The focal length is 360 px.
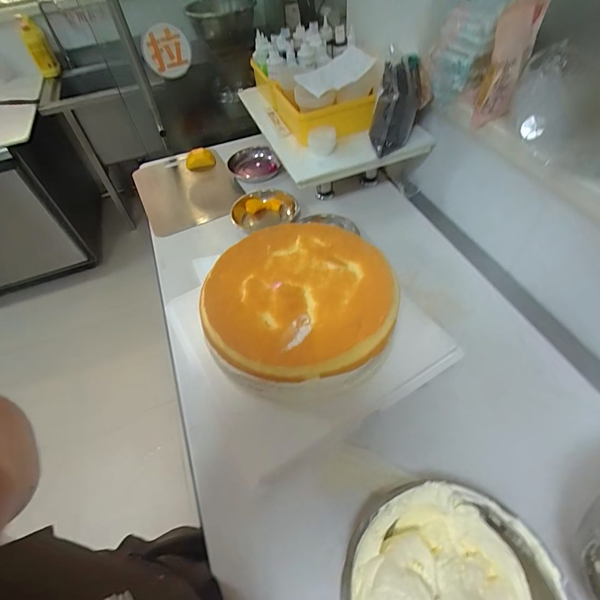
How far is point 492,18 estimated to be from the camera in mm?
634

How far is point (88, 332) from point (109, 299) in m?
0.283

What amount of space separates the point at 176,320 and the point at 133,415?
1152 millimetres

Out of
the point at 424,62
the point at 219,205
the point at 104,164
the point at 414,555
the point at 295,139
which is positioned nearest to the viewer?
the point at 414,555

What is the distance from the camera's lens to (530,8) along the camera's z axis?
0.598m

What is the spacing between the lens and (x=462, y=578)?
44.7 cm

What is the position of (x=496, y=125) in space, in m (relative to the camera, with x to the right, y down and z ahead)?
(0.399, -0.354, 0.724)

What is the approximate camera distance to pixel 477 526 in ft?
1.602

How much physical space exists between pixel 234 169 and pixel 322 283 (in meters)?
0.890

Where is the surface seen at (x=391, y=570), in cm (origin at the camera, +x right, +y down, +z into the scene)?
(11.3, 33.7, 44.4)

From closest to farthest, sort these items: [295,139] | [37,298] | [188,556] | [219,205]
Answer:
[188,556], [295,139], [219,205], [37,298]

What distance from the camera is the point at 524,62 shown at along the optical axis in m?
0.663

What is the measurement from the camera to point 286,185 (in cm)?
111.6

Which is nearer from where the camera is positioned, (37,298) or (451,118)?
(451,118)

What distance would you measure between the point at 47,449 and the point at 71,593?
4.703 feet

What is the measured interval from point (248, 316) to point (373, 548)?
1.138 feet

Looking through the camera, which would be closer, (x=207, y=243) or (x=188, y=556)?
(x=188, y=556)

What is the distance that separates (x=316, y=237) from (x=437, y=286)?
0.411 meters

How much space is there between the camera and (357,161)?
0.900 meters

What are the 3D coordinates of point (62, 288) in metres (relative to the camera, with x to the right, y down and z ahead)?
(-1.387, -0.068, 2.084)

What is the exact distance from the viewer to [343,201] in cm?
107.2

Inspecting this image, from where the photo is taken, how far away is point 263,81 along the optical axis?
1.219 meters

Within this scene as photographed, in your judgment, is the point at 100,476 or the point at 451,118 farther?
the point at 100,476
